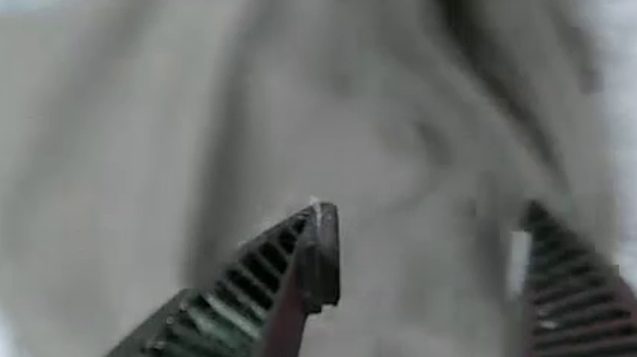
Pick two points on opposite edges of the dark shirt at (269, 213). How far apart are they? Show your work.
True size: about 19.4 cm
Endpoints: (5, 316), (598, 86)
Size in pixels = sqrt((598 - 5)^2 + (316 - 86)^2) = 636 px
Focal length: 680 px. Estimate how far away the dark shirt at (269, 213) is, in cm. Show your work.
Distance = focal length * true size / size in pixels = 680 * 19.4 / 636 = 20.7 cm
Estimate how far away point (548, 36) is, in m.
0.21
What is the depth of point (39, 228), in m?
0.20
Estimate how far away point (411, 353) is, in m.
0.21
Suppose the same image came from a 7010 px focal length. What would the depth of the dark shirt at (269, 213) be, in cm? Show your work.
Distance = focal length * true size / size in pixels = 7010 * 19.4 / 636 = 213.8 cm
